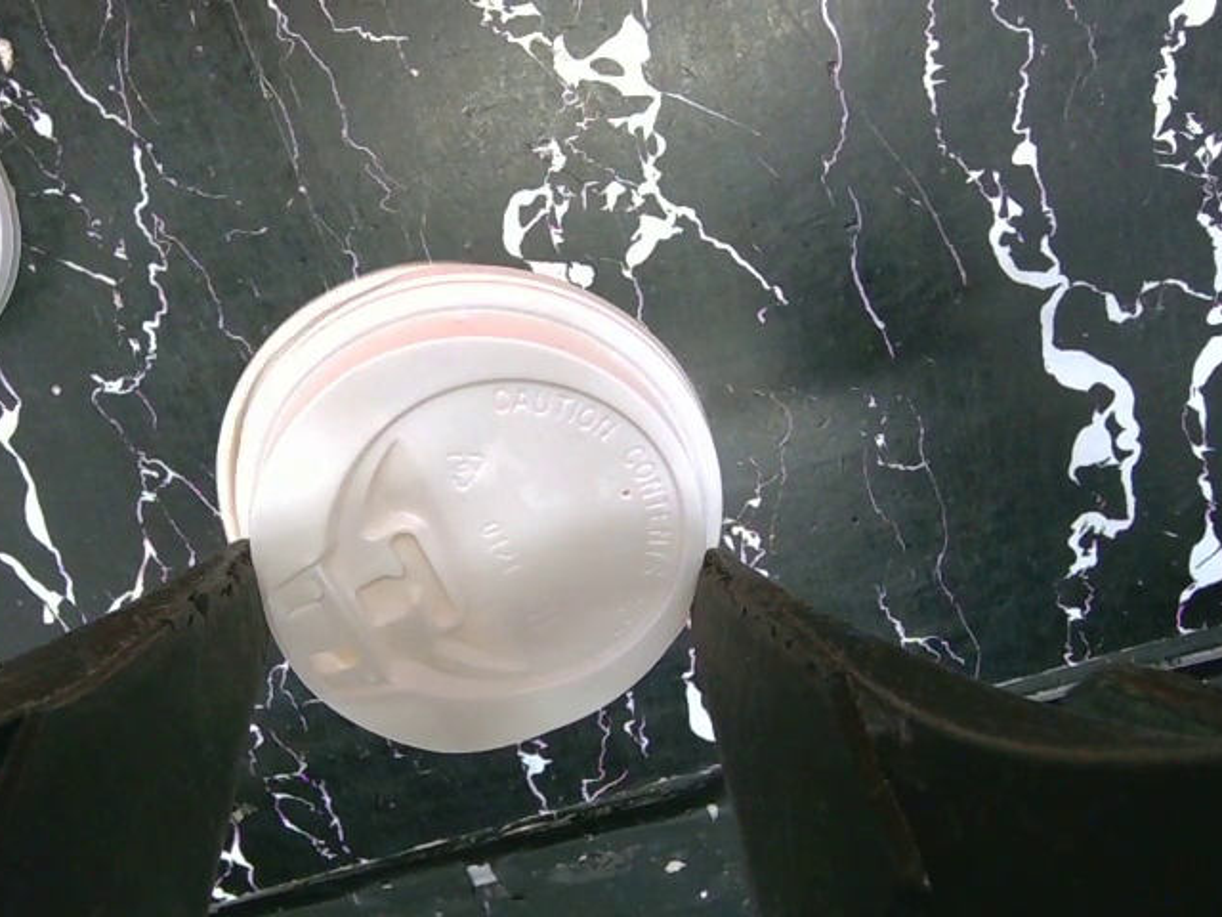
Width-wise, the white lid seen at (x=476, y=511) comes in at 7.9 centimetres.
